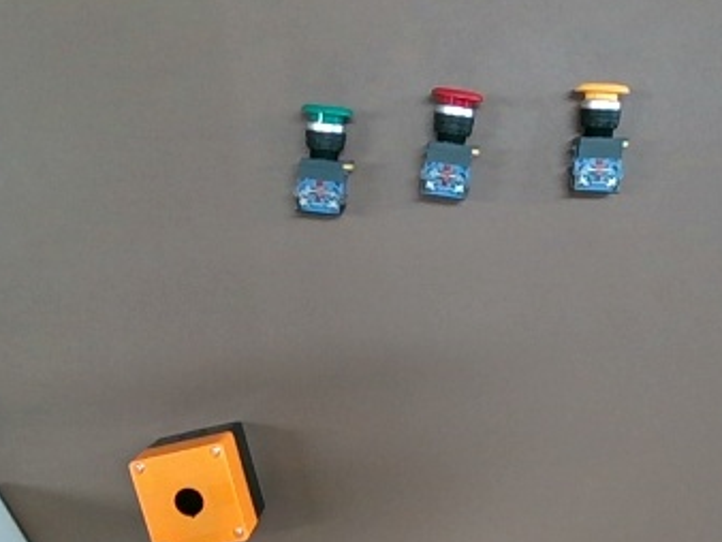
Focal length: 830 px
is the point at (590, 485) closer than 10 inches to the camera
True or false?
false
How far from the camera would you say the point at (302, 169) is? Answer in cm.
61.7 centimeters
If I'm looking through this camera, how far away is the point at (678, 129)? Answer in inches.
24.1 inches
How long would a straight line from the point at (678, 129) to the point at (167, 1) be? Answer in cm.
39.0 centimeters
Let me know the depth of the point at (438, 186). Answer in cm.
60.8 centimeters
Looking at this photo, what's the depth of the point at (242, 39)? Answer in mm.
639 millimeters
